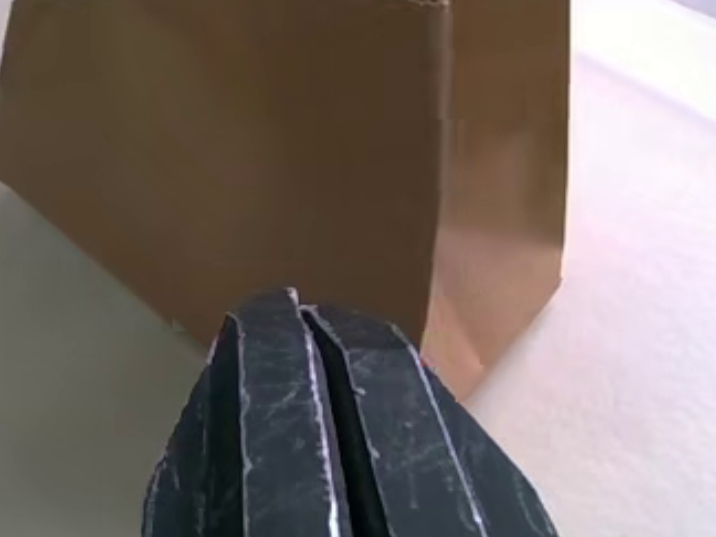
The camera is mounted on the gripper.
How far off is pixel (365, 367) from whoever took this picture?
0.074 m
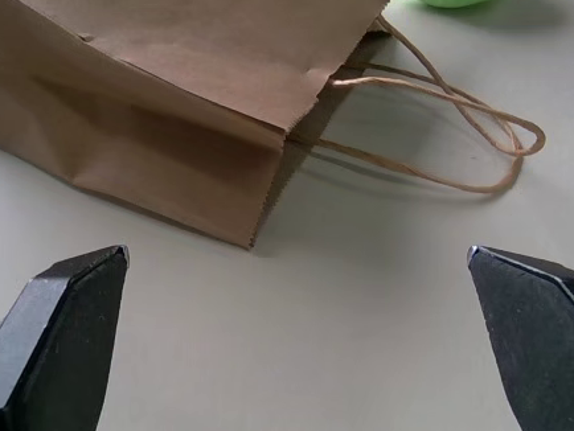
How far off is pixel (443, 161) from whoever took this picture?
0.258 m
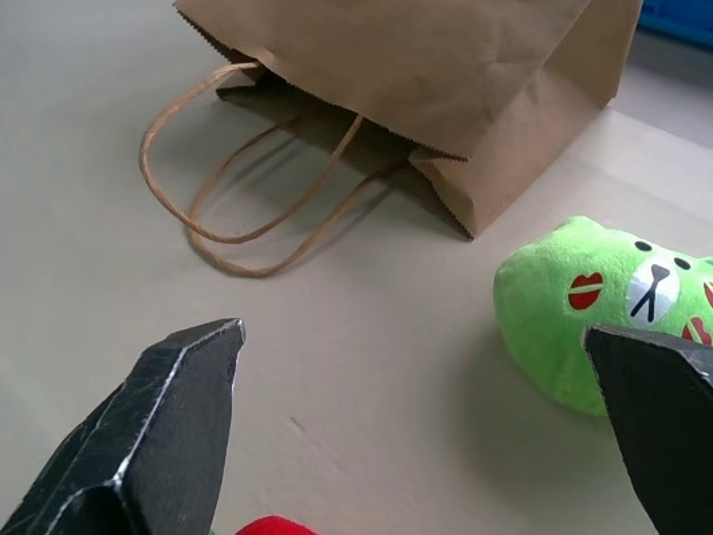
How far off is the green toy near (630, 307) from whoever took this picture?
0.167 m
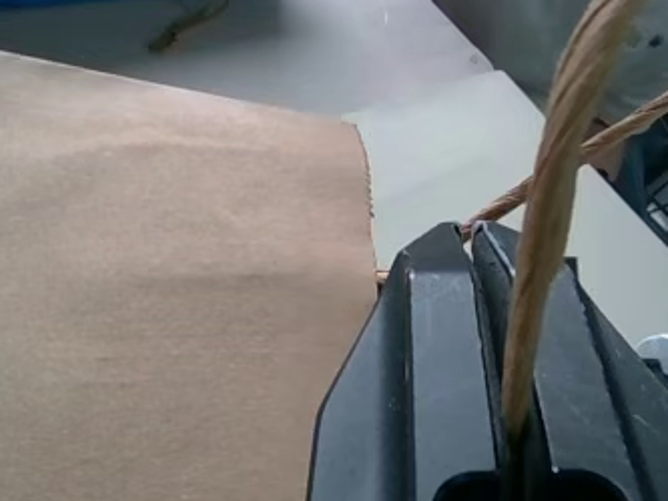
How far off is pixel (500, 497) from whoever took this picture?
0.060 m
